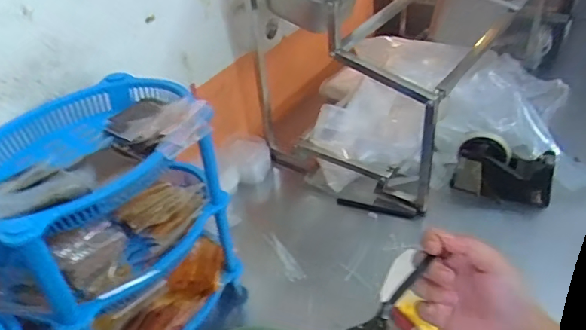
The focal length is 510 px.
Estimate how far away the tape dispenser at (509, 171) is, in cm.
88.2
